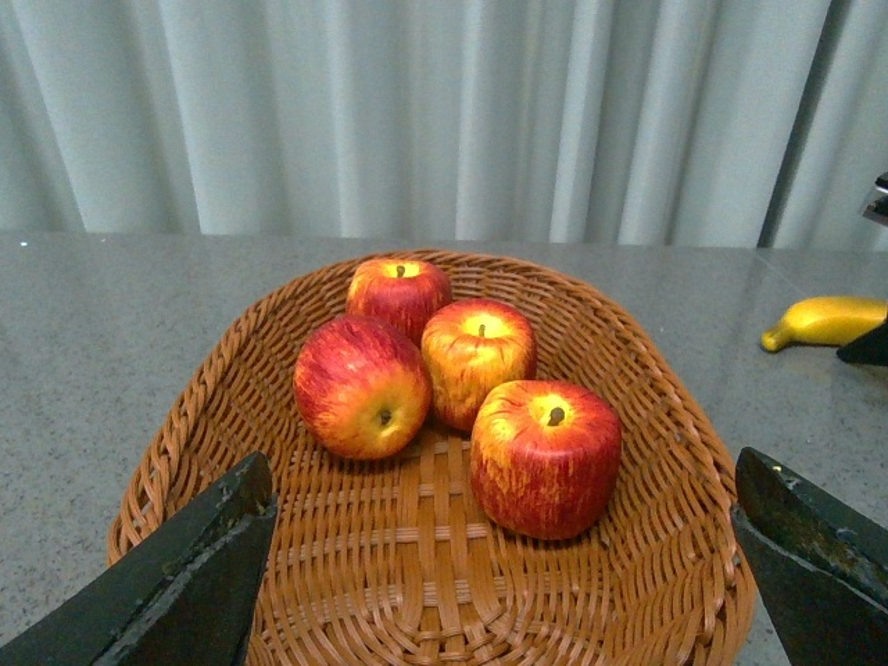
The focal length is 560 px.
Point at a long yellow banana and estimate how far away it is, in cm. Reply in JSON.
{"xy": [824, 319], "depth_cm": 42.9}
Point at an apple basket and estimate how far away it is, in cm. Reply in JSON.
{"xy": [390, 572], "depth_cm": 24.5}
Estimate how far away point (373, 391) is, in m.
0.267
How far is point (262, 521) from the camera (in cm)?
9.2
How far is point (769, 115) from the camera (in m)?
0.565
